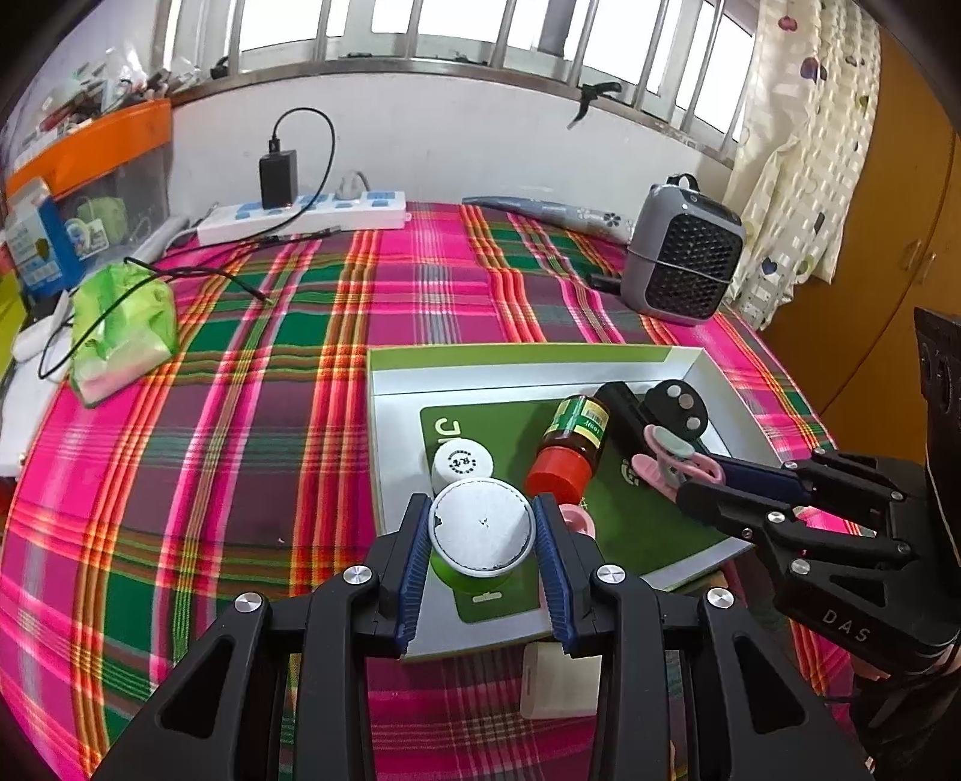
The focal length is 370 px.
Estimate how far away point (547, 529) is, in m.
0.098
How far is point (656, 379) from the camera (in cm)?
25.9
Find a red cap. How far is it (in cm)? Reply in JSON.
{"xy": [562, 473], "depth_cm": 15.8}
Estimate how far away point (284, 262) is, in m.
0.300
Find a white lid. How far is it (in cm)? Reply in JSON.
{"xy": [482, 521], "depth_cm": 11.0}
